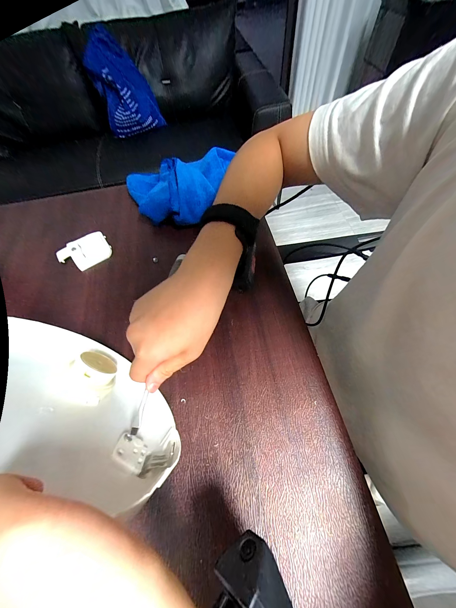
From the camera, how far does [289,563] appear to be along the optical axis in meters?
0.20

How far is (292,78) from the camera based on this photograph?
1.58m

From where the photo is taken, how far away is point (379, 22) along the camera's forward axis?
128.4 cm

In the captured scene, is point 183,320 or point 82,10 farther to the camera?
point 82,10

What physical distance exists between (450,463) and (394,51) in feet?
8.01

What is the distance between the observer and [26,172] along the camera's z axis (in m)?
1.32

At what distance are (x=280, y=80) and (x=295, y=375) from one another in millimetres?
2219

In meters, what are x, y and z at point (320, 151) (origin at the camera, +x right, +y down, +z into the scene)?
(0.101, -0.168, 0.247)

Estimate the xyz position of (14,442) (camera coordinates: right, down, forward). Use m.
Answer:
(-0.141, 0.091, 0.148)

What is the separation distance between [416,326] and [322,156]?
0.651 ft

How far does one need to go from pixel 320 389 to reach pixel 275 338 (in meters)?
0.08

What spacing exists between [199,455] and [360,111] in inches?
14.91

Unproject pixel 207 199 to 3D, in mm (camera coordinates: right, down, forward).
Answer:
(-36, -182, 388)

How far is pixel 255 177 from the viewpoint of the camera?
9.89 inches

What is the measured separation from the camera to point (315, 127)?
0.798 ft

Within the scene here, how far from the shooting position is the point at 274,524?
0.21m

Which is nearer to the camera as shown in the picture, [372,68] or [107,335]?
[107,335]

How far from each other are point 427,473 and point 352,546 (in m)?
0.09

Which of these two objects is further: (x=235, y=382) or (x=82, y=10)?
(x=82, y=10)

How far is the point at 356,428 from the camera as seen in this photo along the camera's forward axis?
12.00 inches

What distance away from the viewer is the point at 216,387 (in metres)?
0.27

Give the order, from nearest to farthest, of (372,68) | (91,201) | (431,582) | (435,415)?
(435,415) → (431,582) → (91,201) → (372,68)

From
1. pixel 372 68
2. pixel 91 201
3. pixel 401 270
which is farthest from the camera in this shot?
pixel 372 68
